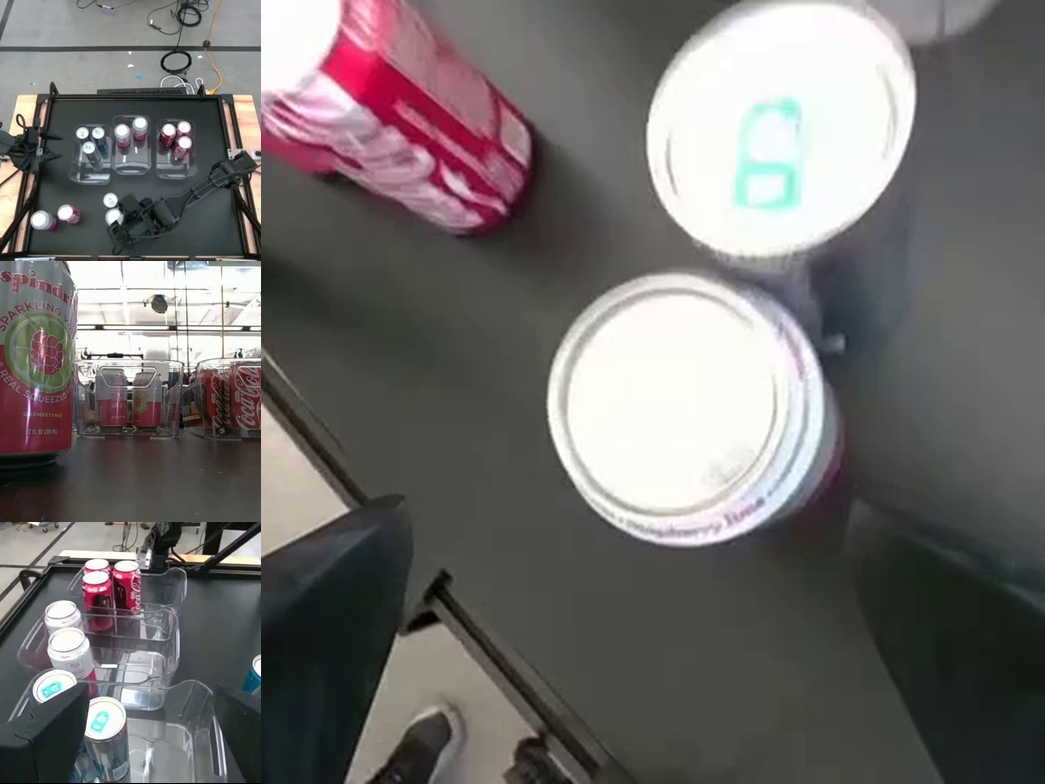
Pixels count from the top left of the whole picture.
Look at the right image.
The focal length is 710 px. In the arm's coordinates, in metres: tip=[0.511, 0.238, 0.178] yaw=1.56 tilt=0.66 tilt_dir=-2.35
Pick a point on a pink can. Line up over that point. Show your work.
Pink can: at (688, 408)
Where the gripper would land: (731, 498)
Gap right in the image ≈ -0.009 m
Gap up in the image ≈ 0.021 m
Image right, in the arm's axes = (cos(yaw), sin(yaw)) = (cos(1.56), sin(1.56)) = (0.011, 1.000)
Image up, in the arm's axes = (-sin(yaw), cos(yaw)) = (-1.000, 0.011)
Move = gap right × image right + gap up × image up = -0.009 × (0.011, 1.000) + 0.021 × (-1.000, 0.011) = (-0.021, -0.009) m
Goal = tip + move = (0.511, 0.238) + (-0.021, -0.009) = (0.490, 0.229) m
Length of the move = √((-0.021)² + (-0.009)²) = 0.023 m
Lined up to begin with (within 0.02 m)? 0.023 ≥ 0.02, so no
